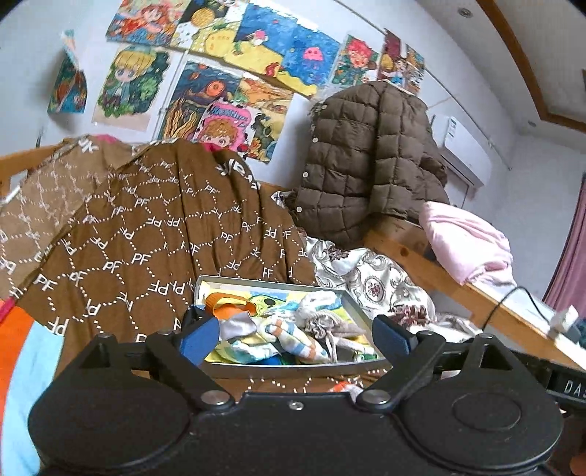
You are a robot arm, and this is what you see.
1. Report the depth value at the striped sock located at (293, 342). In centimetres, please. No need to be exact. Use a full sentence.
The camera is separated from the striped sock located at (293, 342) by 42 centimetres.
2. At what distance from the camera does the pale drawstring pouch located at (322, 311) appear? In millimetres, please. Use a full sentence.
The range from the camera to the pale drawstring pouch located at (322, 311) is 463 millimetres.
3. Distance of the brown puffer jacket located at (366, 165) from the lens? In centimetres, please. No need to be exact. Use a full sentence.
In this image, the depth of the brown puffer jacket located at (366, 165) is roughly 92 centimetres.
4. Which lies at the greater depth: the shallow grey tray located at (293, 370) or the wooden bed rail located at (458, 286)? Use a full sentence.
Between the shallow grey tray located at (293, 370) and the wooden bed rail located at (458, 286), the one lying at greater depth is the wooden bed rail.
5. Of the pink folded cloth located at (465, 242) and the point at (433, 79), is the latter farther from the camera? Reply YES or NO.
YES
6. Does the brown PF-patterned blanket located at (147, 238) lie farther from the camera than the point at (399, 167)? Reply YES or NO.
NO
